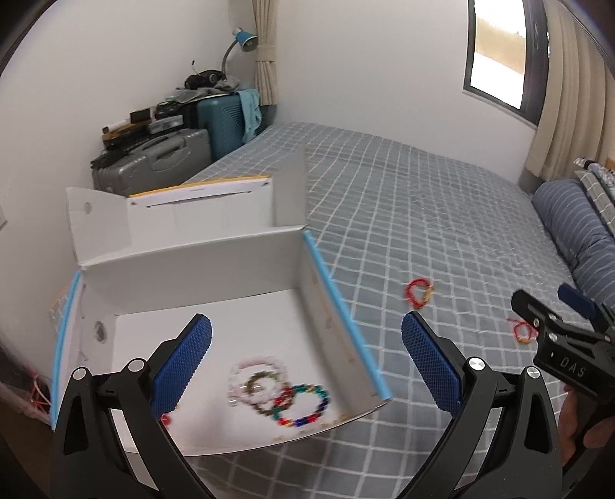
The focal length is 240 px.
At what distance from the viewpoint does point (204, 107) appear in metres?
0.762

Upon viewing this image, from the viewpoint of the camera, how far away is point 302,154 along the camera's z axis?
303mm

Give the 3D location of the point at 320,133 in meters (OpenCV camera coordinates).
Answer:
(0.072, -0.582, 1.051)

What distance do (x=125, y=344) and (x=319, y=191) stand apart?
24.30 inches

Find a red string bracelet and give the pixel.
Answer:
[418,294]

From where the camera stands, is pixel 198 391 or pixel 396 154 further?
pixel 396 154

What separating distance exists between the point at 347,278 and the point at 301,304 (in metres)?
0.103

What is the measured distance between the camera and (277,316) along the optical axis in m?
0.338

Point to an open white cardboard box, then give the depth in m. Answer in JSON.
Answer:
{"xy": [200, 269], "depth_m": 0.293}

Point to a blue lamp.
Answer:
[240, 42]

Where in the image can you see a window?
[500,54]

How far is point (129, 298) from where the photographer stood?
28.2 cm

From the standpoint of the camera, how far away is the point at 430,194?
749mm

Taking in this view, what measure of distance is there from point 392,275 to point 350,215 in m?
0.226

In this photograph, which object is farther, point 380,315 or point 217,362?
point 380,315

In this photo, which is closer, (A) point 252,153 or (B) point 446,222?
(B) point 446,222

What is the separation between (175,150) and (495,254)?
108.0 centimetres

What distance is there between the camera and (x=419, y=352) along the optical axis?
0.300 feet

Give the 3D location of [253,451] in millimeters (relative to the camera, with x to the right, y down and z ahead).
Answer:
(-61, 230, 195)

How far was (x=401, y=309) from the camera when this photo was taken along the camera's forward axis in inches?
14.27

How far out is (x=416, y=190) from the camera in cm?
76.5
